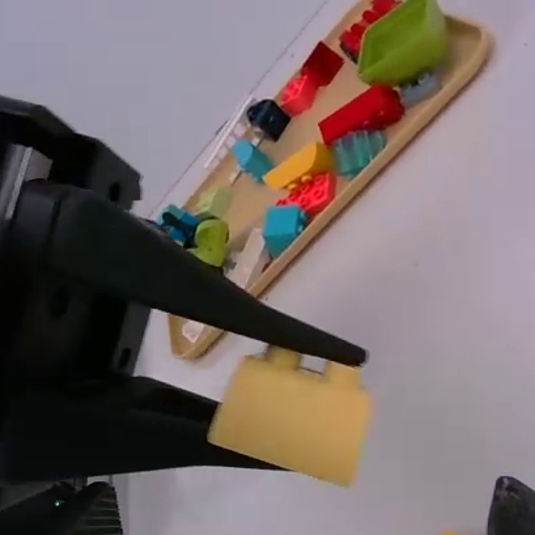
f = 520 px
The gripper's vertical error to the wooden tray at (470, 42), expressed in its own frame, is 9.4 cm up.
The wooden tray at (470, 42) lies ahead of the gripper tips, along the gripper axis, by 37.9 cm.
